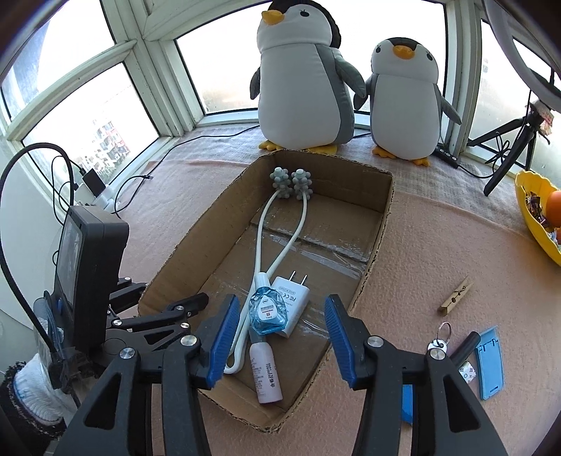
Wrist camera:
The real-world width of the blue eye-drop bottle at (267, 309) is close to 0.027 metres.
